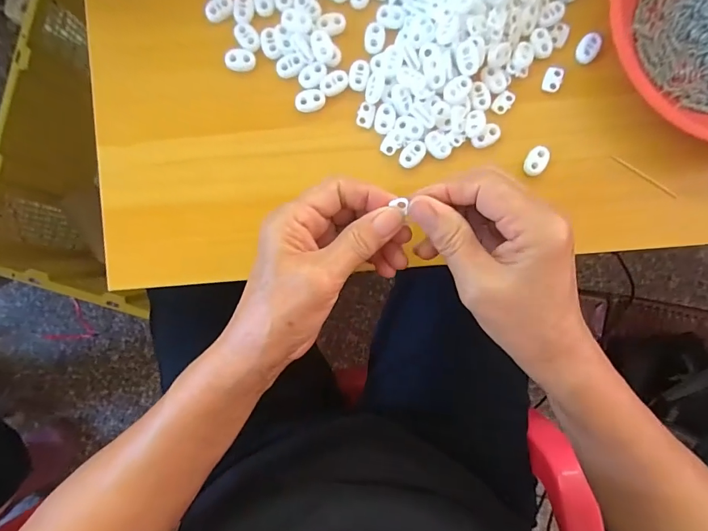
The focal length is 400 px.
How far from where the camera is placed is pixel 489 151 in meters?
0.312

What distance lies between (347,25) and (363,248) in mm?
188

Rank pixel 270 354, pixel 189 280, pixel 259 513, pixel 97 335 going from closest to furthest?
pixel 270 354 → pixel 259 513 → pixel 189 280 → pixel 97 335

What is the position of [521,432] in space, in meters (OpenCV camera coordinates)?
(0.169, 0.170, 0.402)

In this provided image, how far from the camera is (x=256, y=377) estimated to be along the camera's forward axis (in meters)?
0.244

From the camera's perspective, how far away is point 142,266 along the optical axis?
0.313 meters

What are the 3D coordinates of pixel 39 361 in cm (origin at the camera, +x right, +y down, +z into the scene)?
(-66.6, 20.5, 82.6)

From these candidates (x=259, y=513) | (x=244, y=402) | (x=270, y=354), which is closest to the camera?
(x=270, y=354)

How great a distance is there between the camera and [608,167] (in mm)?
314

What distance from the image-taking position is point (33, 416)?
2.659 feet

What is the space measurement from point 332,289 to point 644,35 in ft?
1.018

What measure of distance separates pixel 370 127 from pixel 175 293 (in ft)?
0.870

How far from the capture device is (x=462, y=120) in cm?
30.5

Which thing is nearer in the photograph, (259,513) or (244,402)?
(244,402)

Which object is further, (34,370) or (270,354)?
(34,370)

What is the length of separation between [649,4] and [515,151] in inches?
5.88

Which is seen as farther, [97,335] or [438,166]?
[97,335]

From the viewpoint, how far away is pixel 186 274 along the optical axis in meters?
0.323

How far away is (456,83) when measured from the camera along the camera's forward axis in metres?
0.302

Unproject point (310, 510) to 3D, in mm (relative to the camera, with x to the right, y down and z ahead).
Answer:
(-31, 177, 280)

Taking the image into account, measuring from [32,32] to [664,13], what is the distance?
78.1 centimetres

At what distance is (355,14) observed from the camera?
310mm
